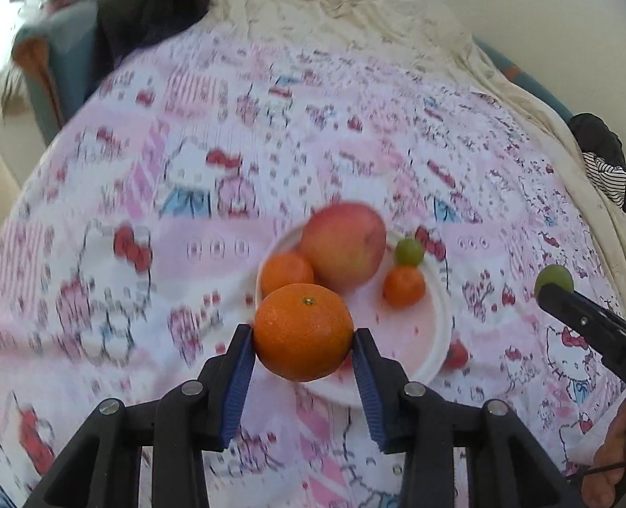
Input: Which is the more distant of pixel [530, 401] and pixel [275, 444]?
A) pixel [275, 444] B) pixel [530, 401]
Output: B)
Input: Which is the more distant of pixel [381, 80] and pixel [331, 95]?
A) pixel [331, 95] B) pixel [381, 80]
Output: B)
Input: Which is the more distant of pixel [114, 337] and pixel [143, 411]?
A) pixel [143, 411] B) pixel [114, 337]
Output: B)
Input: What is the depth value of pixel [151, 413]?
A) 5.2 inches B) 2.5 inches C) 1.2 inches
Output: B)
Input: Pixel [151, 413] to pixel [381, 80], how far?
A) 47.4 inches B) 28.3 inches
Output: B)
Input: Tell me how far it is between pixel [114, 337] and pixel [530, 401].
A) 58.7 inches B) 107.9 inches C) 32.0 inches D) 17.4 inches
Output: D)
